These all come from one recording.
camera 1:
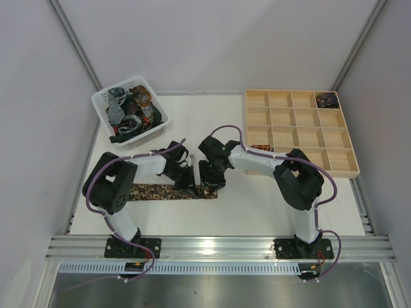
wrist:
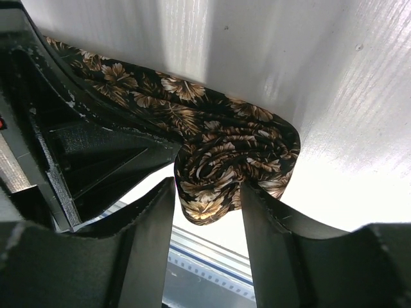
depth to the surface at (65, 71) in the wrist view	10 cm
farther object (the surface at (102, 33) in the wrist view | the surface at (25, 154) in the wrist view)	the surface at (102, 33) in the wrist view
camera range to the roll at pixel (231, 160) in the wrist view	14 cm
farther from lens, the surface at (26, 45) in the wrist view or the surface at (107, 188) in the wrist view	the surface at (107, 188) in the wrist view
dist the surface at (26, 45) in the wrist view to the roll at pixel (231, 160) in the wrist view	10 cm
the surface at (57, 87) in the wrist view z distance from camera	10 cm
